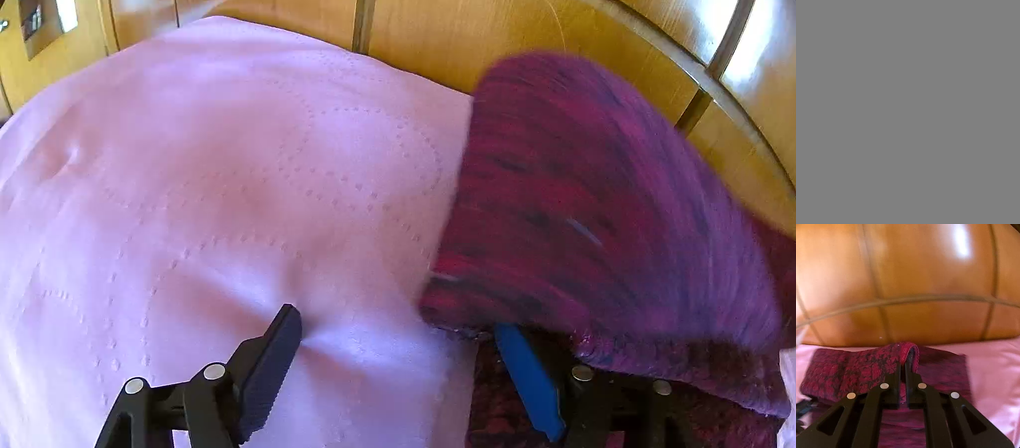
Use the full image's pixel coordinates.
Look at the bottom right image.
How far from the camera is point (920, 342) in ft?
1.38

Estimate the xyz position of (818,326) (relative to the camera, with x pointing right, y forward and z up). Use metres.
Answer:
(-0.409, 0.359, 0.049)

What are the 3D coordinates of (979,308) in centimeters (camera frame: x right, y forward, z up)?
(26.0, 31.7, 10.1)

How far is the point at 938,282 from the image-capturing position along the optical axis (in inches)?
10.74

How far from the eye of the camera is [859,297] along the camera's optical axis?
29.9cm

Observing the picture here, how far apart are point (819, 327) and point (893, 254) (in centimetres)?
43.1

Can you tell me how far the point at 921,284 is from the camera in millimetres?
280

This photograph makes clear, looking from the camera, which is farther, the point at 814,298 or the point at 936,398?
the point at 814,298

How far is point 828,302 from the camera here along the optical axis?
0.966 ft

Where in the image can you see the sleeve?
[853,374]

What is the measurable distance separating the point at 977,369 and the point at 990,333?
0.25 metres

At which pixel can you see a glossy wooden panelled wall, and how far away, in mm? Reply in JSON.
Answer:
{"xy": [901, 284], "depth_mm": 281}

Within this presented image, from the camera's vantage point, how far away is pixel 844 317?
1.128ft

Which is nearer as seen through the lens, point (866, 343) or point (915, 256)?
point (915, 256)

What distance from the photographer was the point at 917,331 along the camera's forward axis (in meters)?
0.39

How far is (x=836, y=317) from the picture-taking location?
34.1cm

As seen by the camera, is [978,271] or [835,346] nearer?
[978,271]

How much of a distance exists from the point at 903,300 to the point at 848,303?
184 millimetres

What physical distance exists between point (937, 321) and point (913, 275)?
17.6 cm
